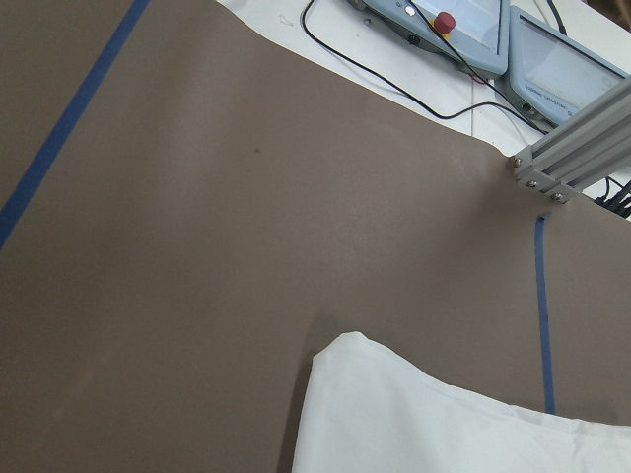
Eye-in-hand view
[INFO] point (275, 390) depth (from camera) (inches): 10.9
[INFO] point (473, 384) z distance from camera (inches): 13.3
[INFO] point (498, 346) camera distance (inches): 14.3
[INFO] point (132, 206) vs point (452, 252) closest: point (132, 206)
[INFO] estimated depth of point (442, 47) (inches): 25.3
